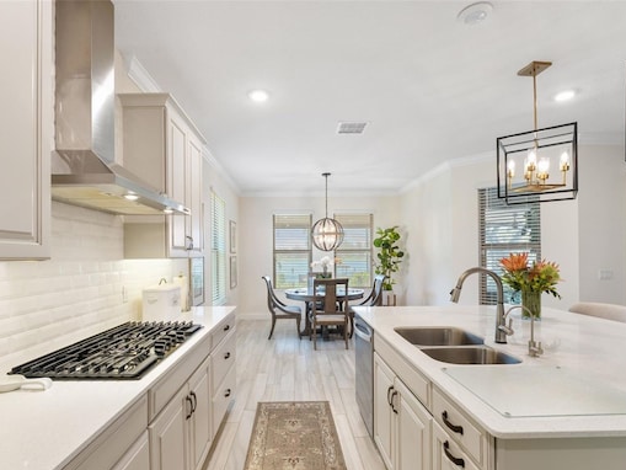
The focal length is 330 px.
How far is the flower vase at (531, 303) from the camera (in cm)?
216.6
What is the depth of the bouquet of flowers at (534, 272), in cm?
214.5
